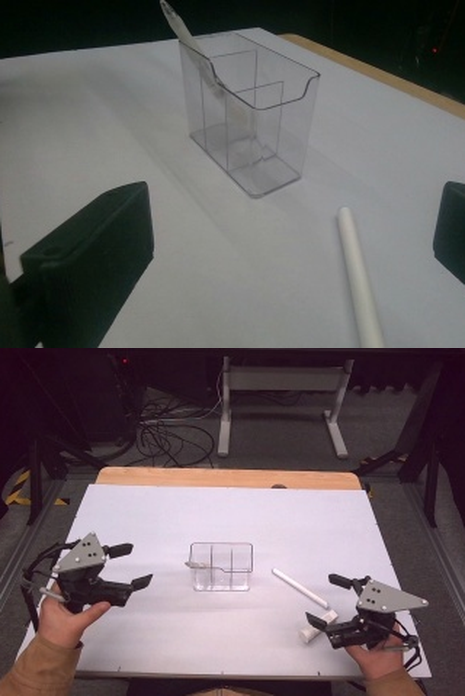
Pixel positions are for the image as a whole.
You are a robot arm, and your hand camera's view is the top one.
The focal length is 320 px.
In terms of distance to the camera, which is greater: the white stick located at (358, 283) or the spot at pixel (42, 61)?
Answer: spot at pixel (42, 61)
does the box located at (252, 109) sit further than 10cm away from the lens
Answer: yes
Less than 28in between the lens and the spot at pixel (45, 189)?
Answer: yes
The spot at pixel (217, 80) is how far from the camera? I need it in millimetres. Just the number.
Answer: 251
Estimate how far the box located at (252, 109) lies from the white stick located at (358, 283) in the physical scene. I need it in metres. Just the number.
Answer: 0.137
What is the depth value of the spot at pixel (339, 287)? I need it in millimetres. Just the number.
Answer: 207
